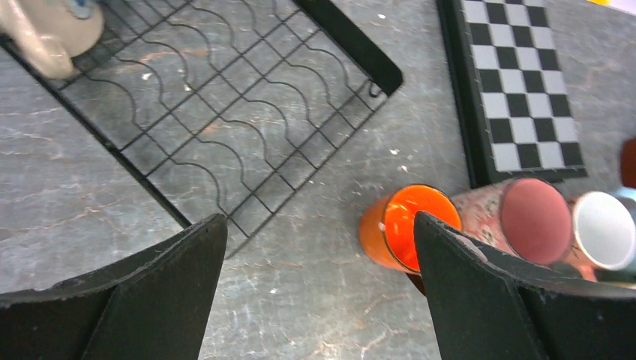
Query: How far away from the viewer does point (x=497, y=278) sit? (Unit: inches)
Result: It's roughly 3.1 inches from the lens.
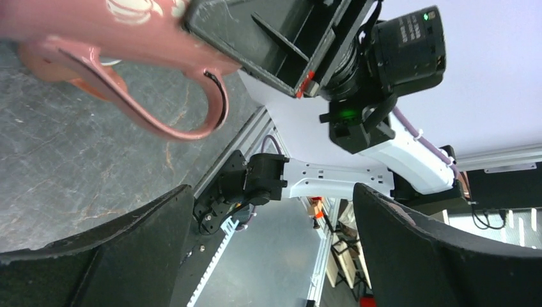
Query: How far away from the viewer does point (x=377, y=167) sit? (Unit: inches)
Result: It's roughly 19.4 inches from the lens.
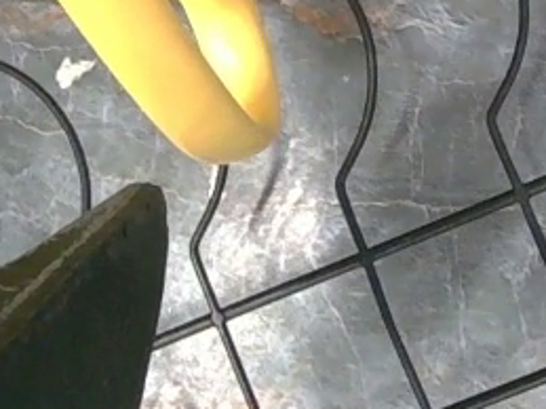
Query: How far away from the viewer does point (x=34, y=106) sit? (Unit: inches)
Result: It's roughly 9.4 inches from the lens.
